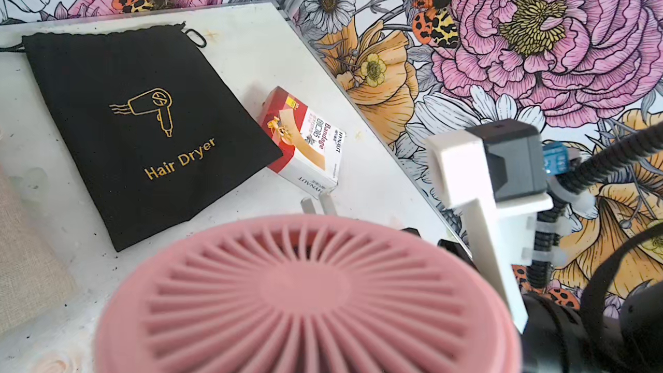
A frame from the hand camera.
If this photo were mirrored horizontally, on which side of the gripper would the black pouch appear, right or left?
right
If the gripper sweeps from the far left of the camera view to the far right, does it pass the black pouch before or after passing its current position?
before
